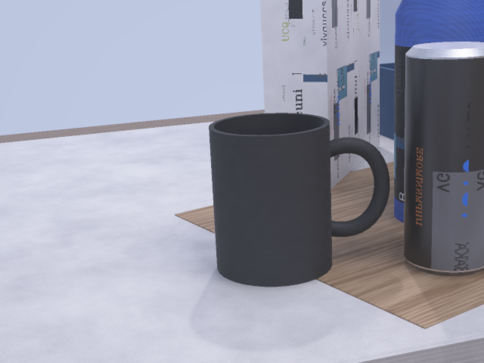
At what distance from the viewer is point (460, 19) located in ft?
1.611

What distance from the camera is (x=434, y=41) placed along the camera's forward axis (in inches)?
19.61

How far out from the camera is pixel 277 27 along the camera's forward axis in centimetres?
61.6

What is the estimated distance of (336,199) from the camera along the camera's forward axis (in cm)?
61.3

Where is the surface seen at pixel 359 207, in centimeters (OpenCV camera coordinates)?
(9.2, 2.0, 58.9)

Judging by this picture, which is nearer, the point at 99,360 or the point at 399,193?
the point at 99,360

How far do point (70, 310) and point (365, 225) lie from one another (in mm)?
185

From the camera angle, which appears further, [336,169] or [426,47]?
[336,169]

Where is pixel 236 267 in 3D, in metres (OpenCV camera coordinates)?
(-0.003, 0.052, 0.452)

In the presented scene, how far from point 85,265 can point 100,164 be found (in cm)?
28.8

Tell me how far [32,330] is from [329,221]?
0.601ft

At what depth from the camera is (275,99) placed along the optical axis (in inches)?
24.93

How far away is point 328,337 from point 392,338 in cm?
3.2

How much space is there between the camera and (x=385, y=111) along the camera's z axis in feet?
2.715

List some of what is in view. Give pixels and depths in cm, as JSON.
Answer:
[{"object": "can", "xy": [445, 158], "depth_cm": 42.8}]

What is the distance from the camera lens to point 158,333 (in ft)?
1.303

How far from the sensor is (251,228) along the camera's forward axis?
0.440m

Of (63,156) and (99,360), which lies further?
(63,156)
